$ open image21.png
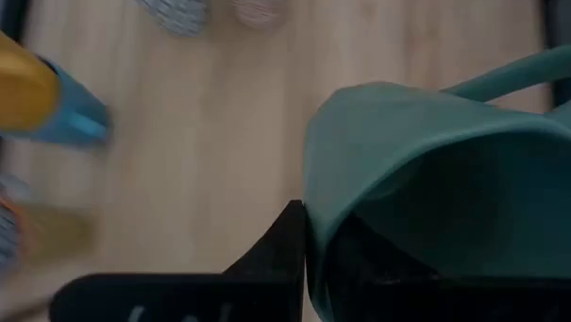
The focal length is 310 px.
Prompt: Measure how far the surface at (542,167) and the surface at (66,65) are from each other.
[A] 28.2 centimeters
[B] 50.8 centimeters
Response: [B] 50.8 centimeters

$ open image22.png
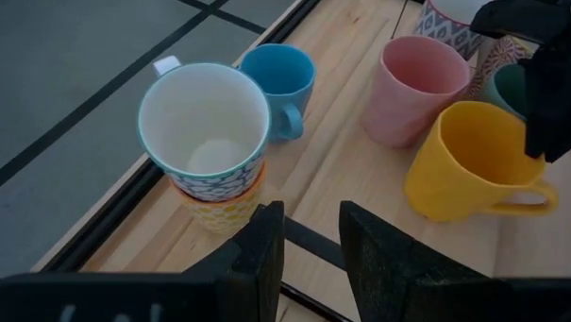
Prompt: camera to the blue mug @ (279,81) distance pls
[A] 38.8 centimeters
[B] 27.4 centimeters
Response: [A] 38.8 centimeters

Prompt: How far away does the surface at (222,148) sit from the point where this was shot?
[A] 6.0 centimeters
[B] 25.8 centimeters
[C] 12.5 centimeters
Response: [B] 25.8 centimeters

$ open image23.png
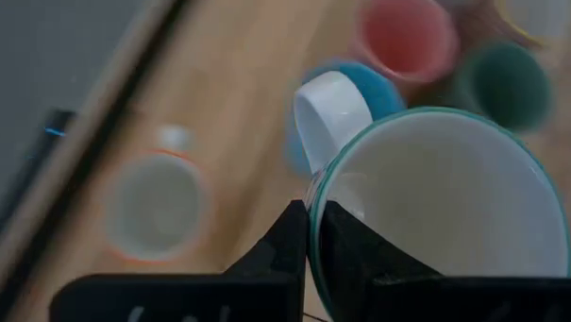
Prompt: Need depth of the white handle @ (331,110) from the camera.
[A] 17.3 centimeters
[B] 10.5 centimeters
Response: [B] 10.5 centimeters

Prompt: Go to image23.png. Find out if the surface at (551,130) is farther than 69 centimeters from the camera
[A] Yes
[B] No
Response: [B] No

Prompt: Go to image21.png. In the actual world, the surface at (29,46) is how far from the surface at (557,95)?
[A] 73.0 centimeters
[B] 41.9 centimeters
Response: [A] 73.0 centimeters

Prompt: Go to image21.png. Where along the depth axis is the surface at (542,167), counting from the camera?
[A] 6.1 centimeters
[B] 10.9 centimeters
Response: [B] 10.9 centimeters

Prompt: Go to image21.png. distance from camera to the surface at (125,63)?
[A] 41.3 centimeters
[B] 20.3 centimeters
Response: [A] 41.3 centimeters

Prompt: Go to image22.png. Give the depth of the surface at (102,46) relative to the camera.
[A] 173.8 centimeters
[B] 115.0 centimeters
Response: [A] 173.8 centimeters

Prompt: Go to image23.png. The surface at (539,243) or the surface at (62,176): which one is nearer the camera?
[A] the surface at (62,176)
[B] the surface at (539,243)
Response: [B] the surface at (539,243)

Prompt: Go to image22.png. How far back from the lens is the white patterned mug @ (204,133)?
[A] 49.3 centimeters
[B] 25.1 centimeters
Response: [B] 25.1 centimeters

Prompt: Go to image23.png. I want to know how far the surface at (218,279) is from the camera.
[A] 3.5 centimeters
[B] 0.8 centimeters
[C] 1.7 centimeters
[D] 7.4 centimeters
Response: [A] 3.5 centimeters

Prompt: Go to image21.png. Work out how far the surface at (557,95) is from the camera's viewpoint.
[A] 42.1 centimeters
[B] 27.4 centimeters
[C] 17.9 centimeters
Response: [A] 42.1 centimeters

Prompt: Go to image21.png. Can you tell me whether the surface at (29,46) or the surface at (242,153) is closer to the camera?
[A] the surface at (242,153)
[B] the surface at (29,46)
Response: [A] the surface at (242,153)

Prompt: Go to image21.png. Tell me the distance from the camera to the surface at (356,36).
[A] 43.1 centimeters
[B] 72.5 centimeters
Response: [A] 43.1 centimeters

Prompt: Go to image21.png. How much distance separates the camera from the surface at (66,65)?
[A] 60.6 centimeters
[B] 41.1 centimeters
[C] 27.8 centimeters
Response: [B] 41.1 centimeters

